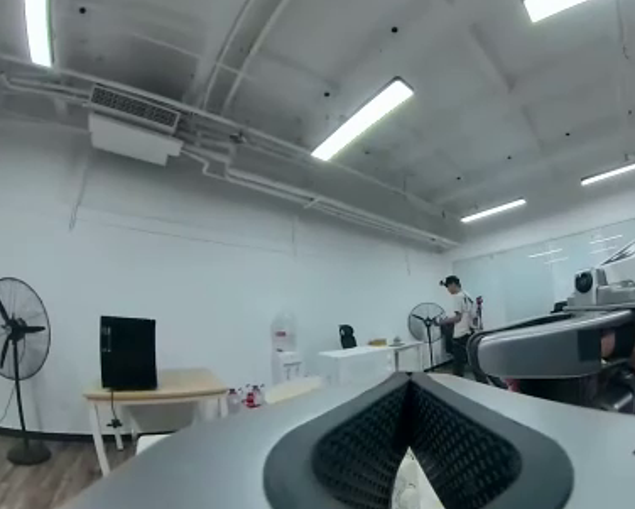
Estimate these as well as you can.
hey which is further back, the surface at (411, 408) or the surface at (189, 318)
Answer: surface at (189, 318)
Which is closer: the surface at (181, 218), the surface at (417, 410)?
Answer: surface at (417, 410)
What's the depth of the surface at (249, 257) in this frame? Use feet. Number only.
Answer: 9.2
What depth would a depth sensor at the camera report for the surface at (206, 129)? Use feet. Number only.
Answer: 8.3
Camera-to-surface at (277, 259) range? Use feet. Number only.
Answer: 9.6
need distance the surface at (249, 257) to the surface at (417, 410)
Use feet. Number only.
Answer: 9.2
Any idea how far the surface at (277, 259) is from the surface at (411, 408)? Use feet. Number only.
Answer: 9.4
